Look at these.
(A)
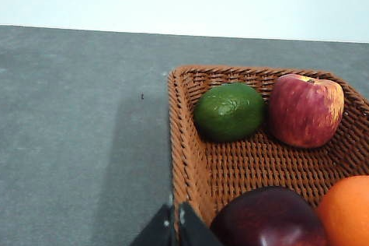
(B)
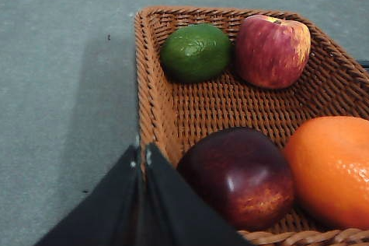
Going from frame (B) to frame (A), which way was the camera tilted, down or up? up
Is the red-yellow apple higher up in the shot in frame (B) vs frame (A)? yes
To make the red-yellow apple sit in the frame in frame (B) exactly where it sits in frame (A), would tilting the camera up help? yes
